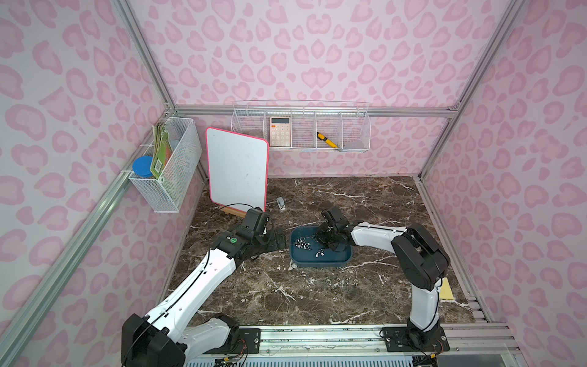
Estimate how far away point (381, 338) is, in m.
0.751
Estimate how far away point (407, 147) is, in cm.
114.1
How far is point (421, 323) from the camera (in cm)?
62.7
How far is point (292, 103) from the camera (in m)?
0.971
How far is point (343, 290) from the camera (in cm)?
85.7
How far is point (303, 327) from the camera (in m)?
0.784
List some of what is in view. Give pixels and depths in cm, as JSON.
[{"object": "teal plastic storage box", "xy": [306, 250], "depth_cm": 95.8}, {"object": "pile of silver wing nuts", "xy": [300, 242], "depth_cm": 97.0}, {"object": "white pink calculator", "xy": [280, 127], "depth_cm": 96.3}]
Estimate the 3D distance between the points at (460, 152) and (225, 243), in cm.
102.8
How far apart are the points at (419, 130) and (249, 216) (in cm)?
90.2
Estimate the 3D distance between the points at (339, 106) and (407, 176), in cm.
56.8
